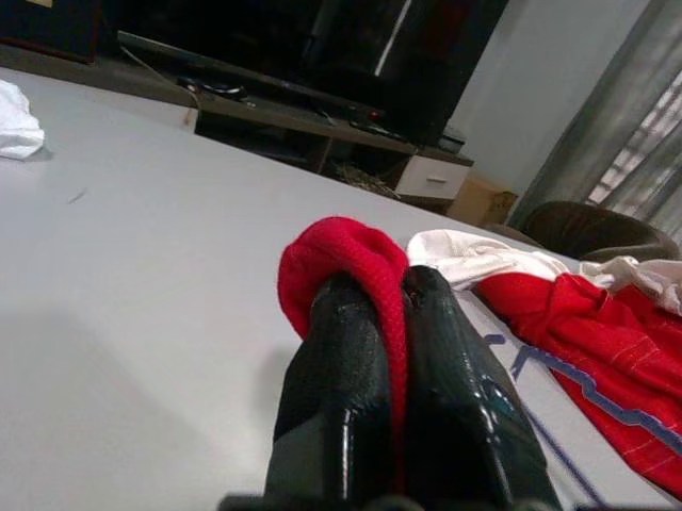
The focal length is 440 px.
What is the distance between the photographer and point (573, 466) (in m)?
0.297

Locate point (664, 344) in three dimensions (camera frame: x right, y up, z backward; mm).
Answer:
(328, -92, -436)

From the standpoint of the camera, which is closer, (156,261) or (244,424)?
(244,424)

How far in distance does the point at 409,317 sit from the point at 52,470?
18.2 cm

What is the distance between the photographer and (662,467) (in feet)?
1.040

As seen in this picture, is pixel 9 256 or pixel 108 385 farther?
pixel 9 256

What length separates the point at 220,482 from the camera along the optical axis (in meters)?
0.195

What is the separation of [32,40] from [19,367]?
1.024 meters

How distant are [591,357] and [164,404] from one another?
356 millimetres

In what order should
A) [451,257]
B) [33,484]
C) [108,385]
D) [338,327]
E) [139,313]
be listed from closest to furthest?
[338,327], [33,484], [108,385], [139,313], [451,257]

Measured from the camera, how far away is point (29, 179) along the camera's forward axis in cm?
35.6

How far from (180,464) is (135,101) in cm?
110.0

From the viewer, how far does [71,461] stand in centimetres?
17.9

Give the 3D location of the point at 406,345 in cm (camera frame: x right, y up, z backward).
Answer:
(1.0, -1.4, -6.7)

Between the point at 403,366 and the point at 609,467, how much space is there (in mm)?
340

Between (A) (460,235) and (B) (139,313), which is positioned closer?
(B) (139,313)

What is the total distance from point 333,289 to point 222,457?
0.171 m

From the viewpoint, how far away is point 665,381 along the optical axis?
1.176ft

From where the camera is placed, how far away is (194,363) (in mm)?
250

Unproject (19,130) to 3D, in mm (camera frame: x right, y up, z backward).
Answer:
(-289, 111, -382)

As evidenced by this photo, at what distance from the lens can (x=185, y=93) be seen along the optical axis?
1.142m

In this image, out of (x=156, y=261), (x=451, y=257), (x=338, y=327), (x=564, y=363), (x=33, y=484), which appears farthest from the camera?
(x=451, y=257)

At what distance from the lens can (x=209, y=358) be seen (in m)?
0.258
